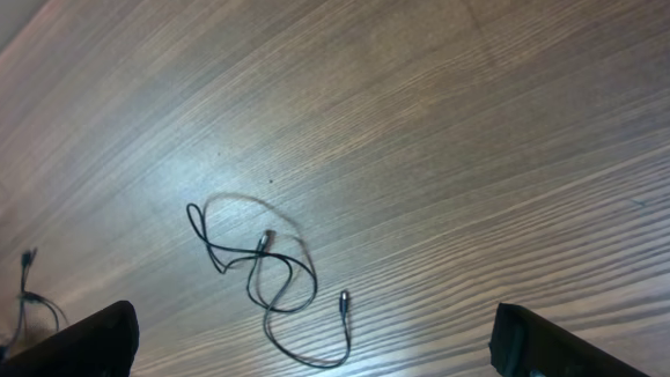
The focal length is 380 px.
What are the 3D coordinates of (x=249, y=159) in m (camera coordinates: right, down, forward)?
(-0.102, -0.035, 0.442)

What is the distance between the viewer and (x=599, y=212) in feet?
1.141

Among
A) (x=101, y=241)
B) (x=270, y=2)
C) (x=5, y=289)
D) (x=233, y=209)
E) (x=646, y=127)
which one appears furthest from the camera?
(x=5, y=289)

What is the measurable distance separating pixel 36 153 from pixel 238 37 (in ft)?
1.260

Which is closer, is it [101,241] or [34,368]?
[34,368]

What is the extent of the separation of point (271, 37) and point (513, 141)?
27.4 centimetres

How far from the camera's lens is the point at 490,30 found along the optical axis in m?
0.349

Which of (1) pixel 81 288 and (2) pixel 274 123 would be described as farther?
(1) pixel 81 288

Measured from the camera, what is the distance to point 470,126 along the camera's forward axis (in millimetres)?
367

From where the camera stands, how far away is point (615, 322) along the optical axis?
1.176ft

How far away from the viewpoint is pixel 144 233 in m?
0.508

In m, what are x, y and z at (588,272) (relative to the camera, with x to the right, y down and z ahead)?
(0.237, 0.079, 0.359)

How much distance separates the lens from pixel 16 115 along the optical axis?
547 mm

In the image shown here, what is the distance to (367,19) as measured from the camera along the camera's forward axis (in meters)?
0.379

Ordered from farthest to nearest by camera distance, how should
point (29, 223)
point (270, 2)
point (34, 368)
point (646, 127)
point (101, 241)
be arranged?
point (29, 223) > point (101, 241) > point (270, 2) > point (646, 127) > point (34, 368)

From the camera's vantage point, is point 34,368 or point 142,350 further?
point 142,350

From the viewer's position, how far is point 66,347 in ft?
0.221

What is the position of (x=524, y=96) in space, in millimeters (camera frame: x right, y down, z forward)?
(175, -85, 350)

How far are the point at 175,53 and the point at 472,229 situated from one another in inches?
15.70

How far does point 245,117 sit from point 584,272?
38.4cm

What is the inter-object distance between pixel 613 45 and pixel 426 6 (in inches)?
6.43

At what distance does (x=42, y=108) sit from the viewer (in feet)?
1.734

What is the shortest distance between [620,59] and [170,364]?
0.637m
